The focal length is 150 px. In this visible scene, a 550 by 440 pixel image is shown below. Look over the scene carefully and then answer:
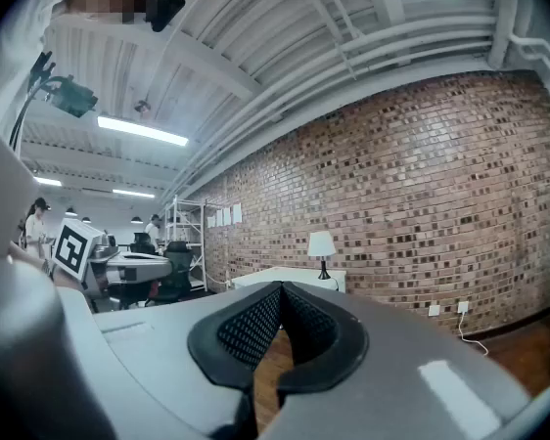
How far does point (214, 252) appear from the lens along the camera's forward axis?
2.659 m

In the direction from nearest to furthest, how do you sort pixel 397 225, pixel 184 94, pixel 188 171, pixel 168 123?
1. pixel 397 225
2. pixel 184 94
3. pixel 168 123
4. pixel 188 171

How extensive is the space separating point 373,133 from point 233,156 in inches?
85.74

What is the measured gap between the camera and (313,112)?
1.457 metres

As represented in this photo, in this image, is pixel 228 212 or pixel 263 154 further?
pixel 228 212

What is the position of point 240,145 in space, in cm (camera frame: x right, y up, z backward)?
(-61.4, 129.7, -235.9)

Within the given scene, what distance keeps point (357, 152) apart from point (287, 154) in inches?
32.57

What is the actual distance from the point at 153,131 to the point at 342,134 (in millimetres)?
2144

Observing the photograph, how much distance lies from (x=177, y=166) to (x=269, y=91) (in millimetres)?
3310

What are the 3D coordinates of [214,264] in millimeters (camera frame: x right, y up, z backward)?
(-1137, -848, -2658)

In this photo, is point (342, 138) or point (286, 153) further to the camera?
point (286, 153)

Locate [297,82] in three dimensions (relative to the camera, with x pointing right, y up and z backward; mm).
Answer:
(253, 1578, -1292)

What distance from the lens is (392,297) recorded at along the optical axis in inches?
36.44

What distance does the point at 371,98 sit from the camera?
3.405 feet

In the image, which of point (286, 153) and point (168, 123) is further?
point (168, 123)

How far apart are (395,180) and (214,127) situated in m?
2.738

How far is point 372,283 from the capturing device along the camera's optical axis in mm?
1048

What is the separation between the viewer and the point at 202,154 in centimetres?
261.2

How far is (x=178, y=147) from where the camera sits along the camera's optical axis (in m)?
2.605

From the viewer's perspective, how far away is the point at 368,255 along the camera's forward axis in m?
1.091

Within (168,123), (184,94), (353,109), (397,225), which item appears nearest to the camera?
(397,225)

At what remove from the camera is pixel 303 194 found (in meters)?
1.519

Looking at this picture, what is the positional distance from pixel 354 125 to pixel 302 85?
2.183ft
